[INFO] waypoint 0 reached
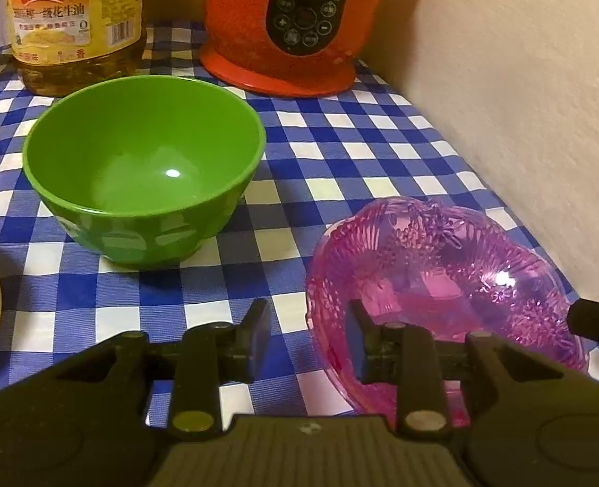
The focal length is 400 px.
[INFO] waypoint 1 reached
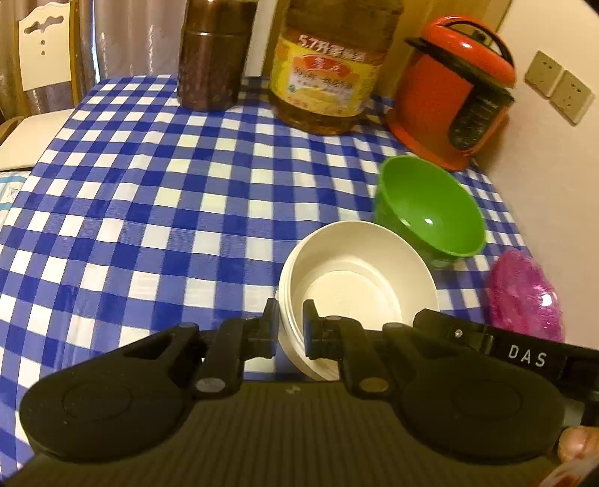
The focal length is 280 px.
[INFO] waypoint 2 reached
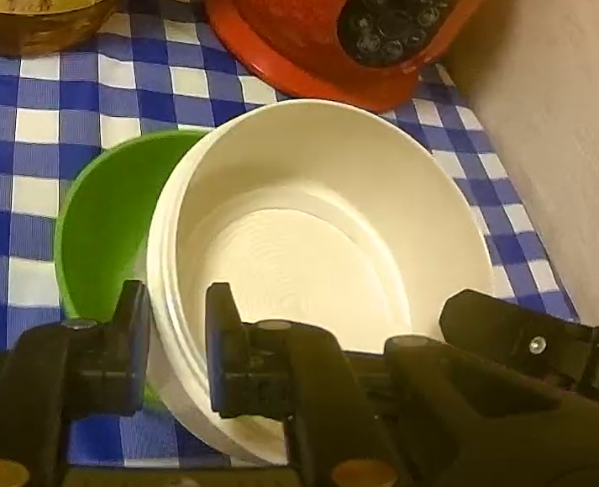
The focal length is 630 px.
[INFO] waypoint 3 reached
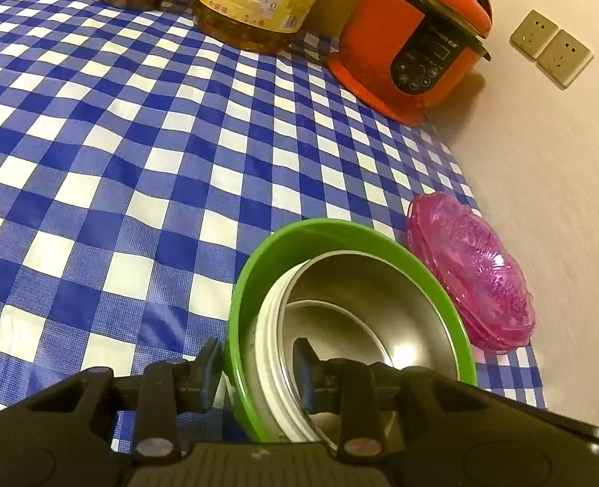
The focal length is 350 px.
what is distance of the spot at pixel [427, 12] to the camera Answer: 0.391 m.
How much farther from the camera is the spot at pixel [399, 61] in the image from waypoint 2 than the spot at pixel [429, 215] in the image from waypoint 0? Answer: 0.177 m.
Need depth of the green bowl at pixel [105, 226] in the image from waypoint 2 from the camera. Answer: 0.288 m.
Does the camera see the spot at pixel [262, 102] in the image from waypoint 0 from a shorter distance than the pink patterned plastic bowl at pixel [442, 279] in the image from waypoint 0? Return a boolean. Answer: False
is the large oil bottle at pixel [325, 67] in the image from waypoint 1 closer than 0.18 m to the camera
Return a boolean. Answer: False
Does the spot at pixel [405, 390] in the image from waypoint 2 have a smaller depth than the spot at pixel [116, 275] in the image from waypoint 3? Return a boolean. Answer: True
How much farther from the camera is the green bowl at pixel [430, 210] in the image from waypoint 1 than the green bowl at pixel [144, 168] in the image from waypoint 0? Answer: 0.066 m.
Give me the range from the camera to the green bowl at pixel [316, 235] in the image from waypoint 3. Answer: 0.180 m.
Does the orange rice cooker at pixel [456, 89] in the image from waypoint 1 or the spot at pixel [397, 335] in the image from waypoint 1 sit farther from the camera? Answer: The orange rice cooker at pixel [456, 89] in the image from waypoint 1.
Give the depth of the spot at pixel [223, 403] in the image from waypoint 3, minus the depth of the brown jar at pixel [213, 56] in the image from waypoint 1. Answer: -0.162 m.
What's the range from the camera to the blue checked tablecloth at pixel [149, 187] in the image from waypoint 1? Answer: 0.295 m.
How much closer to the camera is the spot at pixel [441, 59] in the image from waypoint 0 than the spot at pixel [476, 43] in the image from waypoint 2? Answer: 0.150 m.
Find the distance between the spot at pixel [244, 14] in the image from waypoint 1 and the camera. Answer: 0.310 m.
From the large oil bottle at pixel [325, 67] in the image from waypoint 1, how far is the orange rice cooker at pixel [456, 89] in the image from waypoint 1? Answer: 0.216 m.
